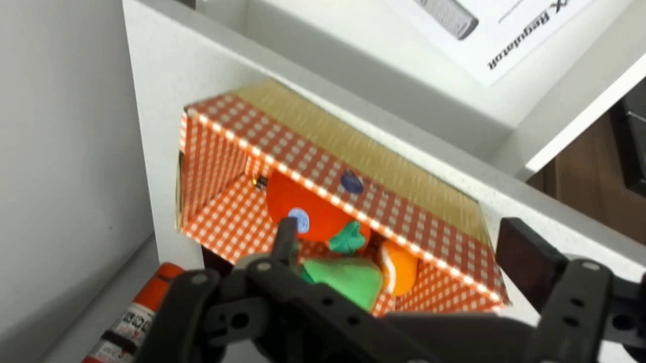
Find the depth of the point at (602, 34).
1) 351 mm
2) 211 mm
1
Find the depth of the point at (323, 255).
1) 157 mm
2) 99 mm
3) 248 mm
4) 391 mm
4
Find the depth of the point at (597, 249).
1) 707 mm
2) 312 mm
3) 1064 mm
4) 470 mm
2
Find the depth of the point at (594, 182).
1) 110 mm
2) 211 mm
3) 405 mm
3
